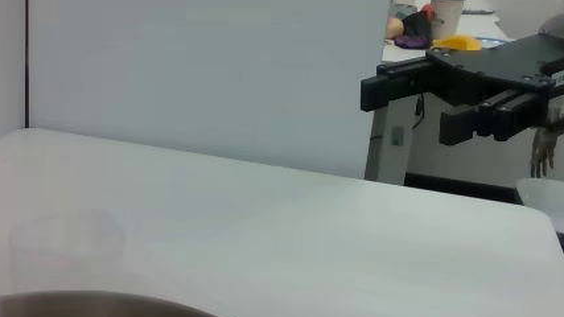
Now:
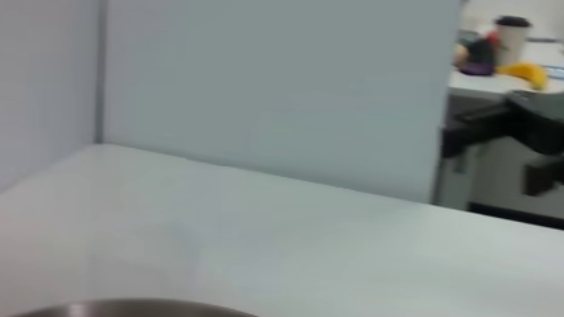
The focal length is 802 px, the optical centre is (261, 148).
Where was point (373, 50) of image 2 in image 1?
[301, 26]
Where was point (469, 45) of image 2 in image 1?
[404, 18]
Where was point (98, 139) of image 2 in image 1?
[26, 124]
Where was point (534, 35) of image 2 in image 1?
[469, 7]
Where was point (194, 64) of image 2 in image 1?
[120, 44]
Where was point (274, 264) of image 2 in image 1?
[204, 247]
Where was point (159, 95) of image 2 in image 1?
[85, 77]
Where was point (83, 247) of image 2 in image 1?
[5, 238]
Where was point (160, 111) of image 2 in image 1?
[87, 94]
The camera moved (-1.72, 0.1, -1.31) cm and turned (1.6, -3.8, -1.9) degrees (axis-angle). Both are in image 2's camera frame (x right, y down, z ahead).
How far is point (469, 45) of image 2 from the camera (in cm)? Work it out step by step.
In image 1: (404, 18)
Lens distortion: small
Without the rotation = (404, 18) rotated by (-1.6, 3.8, 1.9) degrees = (463, 45)
Shift in x = 463 - 469 = -6 px, too small to triangulate
Estimated depth ≈ 194.8 cm
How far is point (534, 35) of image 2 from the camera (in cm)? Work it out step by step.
In image 1: (469, 7)
Lens distortion: small
Without the rotation = (469, 7) rotated by (-1.6, 3.8, 1.9) degrees = (530, 35)
Shift in x = 530 - 534 = -4 px, too small to triangulate
Estimated depth ≈ 246.0 cm
